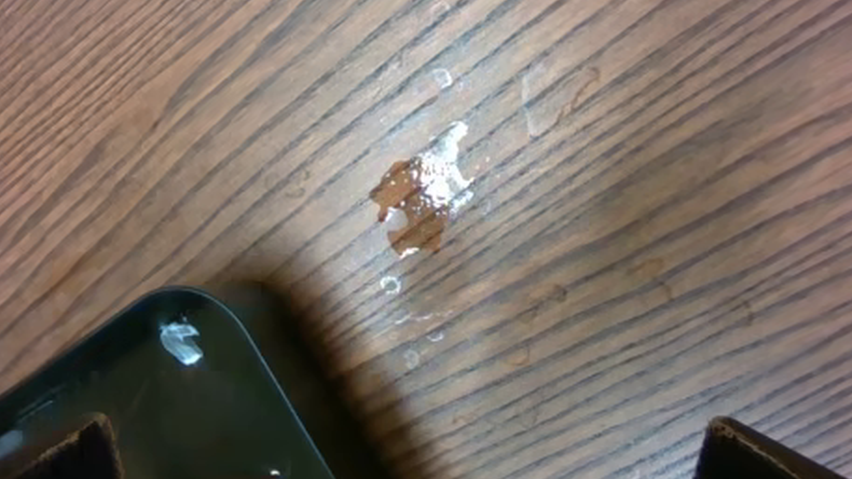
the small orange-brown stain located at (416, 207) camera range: 20.4cm
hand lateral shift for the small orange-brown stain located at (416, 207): right 0.3cm
